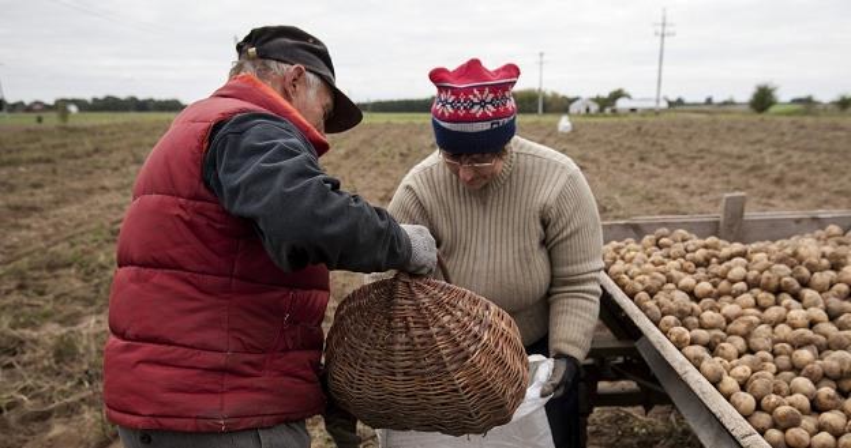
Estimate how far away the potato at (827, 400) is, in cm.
216.0
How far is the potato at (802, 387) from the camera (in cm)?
220.3
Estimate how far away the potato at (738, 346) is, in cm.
246.1
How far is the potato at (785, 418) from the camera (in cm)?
202.3
